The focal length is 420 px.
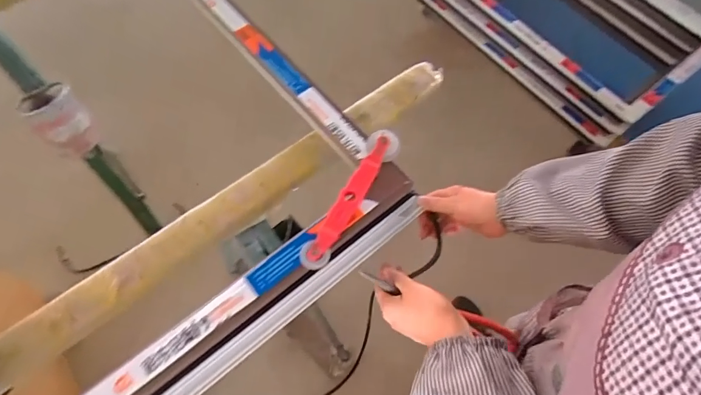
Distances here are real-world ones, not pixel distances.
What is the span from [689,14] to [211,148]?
2.04m

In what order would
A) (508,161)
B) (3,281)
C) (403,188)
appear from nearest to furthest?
(403,188) → (3,281) → (508,161)

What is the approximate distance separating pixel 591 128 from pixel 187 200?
179.0 centimetres

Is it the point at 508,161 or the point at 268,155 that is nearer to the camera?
the point at 508,161

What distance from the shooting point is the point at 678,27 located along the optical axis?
1.62m

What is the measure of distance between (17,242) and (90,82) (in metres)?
0.57

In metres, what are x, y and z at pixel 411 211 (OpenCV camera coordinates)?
(0.087, 0.019, 0.599)

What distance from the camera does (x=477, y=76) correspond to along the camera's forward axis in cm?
172.5

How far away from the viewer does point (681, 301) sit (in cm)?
22.0

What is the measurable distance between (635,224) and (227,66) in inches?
58.02

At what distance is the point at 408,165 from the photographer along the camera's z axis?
6.321 feet

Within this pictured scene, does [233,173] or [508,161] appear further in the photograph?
[233,173]

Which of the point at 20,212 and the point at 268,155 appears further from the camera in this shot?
the point at 268,155

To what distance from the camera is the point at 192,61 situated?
4.930 feet

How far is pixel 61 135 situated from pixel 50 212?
54.6cm

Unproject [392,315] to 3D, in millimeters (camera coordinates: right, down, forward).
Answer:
(48, 135, 482)

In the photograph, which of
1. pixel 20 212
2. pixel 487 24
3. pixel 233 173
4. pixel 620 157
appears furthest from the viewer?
pixel 233 173

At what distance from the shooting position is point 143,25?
131.5 centimetres

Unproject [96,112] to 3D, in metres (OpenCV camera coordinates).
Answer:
(-0.934, -0.313, 1.545)

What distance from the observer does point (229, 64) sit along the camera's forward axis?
156.8 cm

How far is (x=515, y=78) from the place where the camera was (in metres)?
1.67

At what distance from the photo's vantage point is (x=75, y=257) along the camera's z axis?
1429 mm

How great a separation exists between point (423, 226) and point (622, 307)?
0.36 meters
